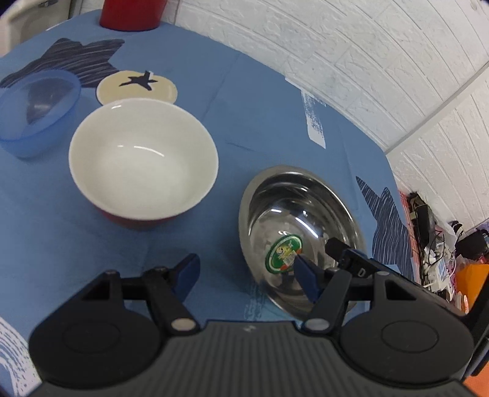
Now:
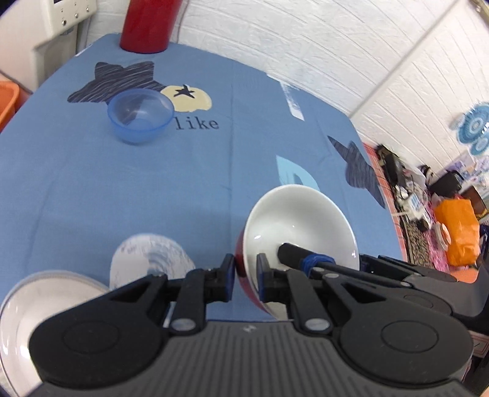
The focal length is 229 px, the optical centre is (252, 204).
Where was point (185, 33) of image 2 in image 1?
[185, 13]
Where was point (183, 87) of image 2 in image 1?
[144, 74]
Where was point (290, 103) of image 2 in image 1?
[310, 120]
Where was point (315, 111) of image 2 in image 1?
[343, 137]
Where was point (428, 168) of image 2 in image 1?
[459, 225]
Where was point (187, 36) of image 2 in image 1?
[187, 16]
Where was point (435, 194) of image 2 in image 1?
[460, 256]
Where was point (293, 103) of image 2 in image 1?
[314, 122]
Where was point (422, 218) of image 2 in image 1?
[445, 289]
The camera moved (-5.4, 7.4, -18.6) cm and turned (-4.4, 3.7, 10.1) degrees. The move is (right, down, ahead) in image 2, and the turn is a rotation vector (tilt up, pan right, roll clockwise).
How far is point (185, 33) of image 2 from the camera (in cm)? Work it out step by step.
Match in image 1: (185, 13)
Lens distortion: too large to triangulate
Depth ≈ 49.7 cm
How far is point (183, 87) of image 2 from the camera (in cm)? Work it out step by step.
Match in image 1: (144, 74)
Lens distortion: too large to triangulate
Depth ≈ 41.5 cm
